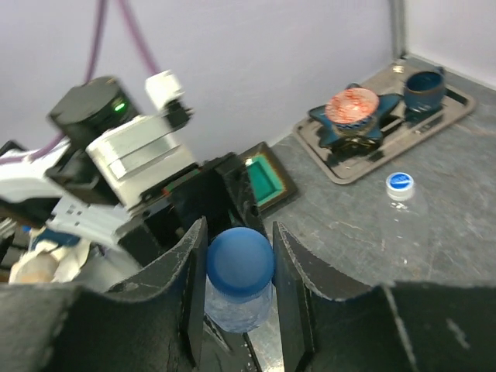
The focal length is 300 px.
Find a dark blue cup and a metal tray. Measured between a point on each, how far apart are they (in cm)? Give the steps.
Dark blue cup: pixel (424, 91), depth: about 67.3 cm
Metal tray: pixel (404, 131), depth: about 67.7 cm
Difference in the image plane: about 10.1 cm
Depth difference = 67.7 - 67.3 = 0.4 cm
Total distance = sqrt(difference in the image plane^2 + depth difference^2) = sqrt(10.1^2 + 0.4^2) = 10.1 cm
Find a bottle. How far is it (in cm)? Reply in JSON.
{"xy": [404, 209], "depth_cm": 39.0}
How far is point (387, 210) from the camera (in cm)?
41.2
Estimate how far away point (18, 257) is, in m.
1.588
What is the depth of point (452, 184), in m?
0.561
